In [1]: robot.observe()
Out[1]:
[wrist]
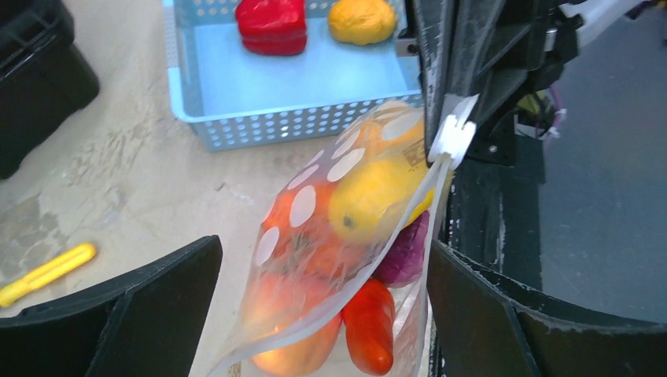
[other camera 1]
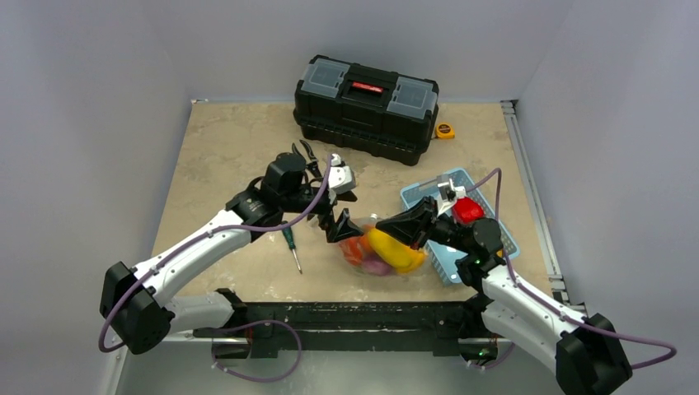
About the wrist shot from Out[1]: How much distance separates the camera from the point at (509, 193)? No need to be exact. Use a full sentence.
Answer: Measured from the camera, the point at (509, 193) is 419 millimeters away.
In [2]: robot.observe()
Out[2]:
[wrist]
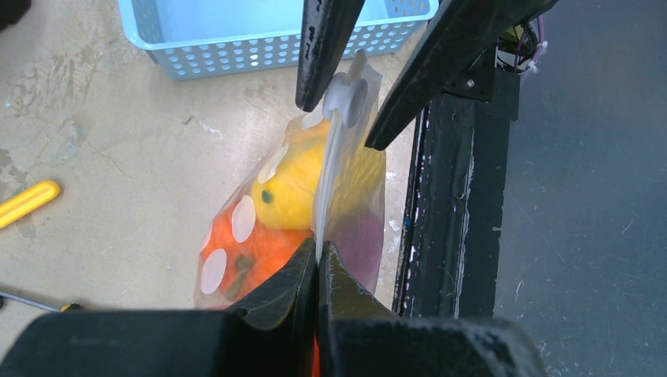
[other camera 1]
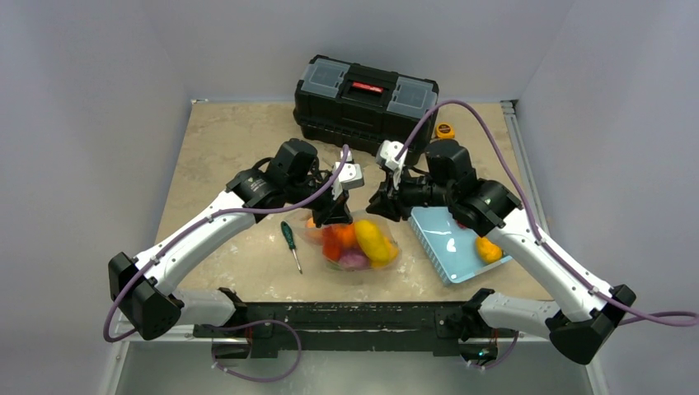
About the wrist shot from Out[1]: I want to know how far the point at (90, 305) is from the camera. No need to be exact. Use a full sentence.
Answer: Looking through the camera, the point at (90, 305) is about 74 millimeters away.
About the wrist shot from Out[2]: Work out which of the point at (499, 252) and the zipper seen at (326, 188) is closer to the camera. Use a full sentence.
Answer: For the point at (499, 252) versus the zipper seen at (326, 188), closer to the camera is the zipper seen at (326, 188).
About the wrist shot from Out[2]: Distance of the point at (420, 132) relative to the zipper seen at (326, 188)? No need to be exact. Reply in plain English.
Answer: Straight-line distance, the zipper seen at (326, 188) to the point at (420, 132): 313 millimeters.
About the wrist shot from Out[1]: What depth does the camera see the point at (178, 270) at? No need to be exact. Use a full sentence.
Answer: From the lens, the point at (178, 270) is about 108 millimeters away.
